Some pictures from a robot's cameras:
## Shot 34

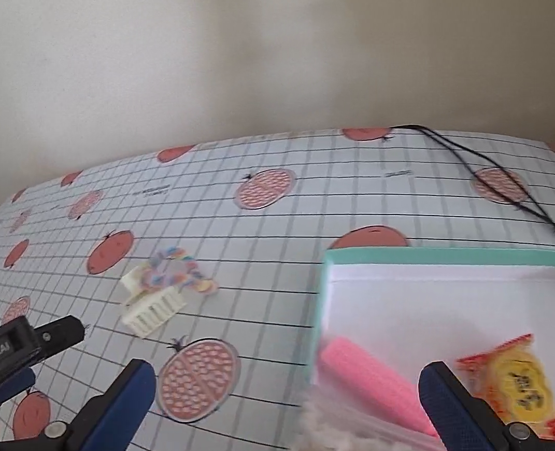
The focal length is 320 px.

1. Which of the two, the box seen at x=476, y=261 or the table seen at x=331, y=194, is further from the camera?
the table
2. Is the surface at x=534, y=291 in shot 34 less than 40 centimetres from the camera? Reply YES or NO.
YES
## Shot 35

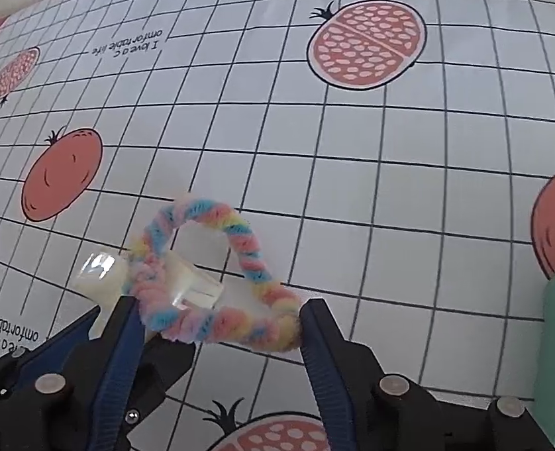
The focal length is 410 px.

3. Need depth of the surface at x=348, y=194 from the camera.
17.1 centimetres
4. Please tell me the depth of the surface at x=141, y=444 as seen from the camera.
15.2 centimetres
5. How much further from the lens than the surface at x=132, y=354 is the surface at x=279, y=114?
9.8 centimetres
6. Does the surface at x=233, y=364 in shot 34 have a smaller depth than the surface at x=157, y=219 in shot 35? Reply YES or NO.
NO
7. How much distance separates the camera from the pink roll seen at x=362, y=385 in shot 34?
15.6 centimetres
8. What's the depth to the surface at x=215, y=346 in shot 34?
22.6 centimetres
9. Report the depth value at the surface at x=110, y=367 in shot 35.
8.2 centimetres
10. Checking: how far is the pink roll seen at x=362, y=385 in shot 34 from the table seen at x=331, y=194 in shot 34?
20.3 centimetres
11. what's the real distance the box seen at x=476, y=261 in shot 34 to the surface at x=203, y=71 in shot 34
45.2 centimetres
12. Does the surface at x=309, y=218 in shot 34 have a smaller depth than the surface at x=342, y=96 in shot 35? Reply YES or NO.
NO
